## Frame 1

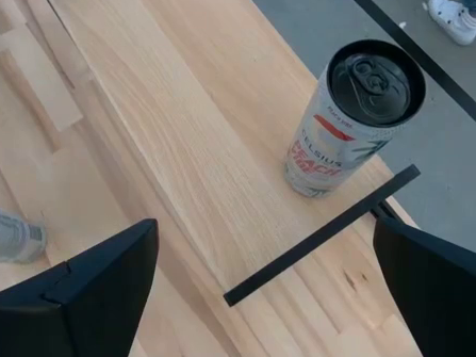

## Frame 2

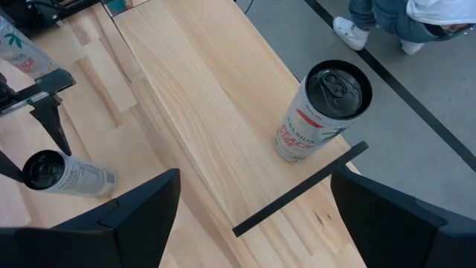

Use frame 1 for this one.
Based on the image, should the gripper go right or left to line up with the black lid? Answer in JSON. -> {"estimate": "right"}
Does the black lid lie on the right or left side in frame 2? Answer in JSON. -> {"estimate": "left"}
